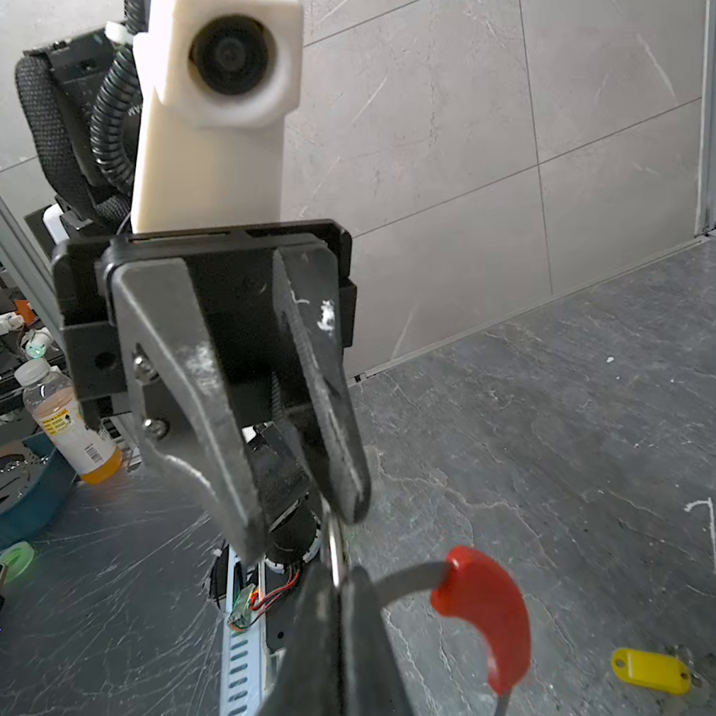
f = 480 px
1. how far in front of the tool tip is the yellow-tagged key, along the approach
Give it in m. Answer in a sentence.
Looking down the gripper's axis, the fingertips are behind the yellow-tagged key by 0.134 m.
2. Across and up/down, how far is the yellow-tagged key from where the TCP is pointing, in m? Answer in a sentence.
The sideways and vertical offset from the gripper's axis to the yellow-tagged key is 0.224 m to the right and 0.281 m down.
